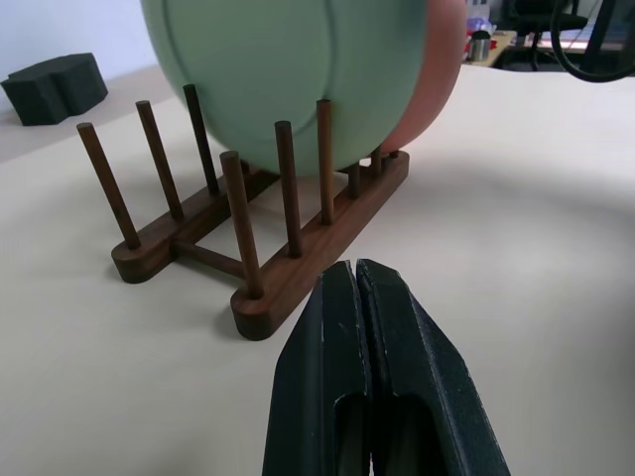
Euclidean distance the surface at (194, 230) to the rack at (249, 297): 9 cm.
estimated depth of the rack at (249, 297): 20 cm.
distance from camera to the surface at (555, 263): 23 cm.
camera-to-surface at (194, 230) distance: 27 cm.
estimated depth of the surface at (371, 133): 23 cm.
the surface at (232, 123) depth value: 26 cm.
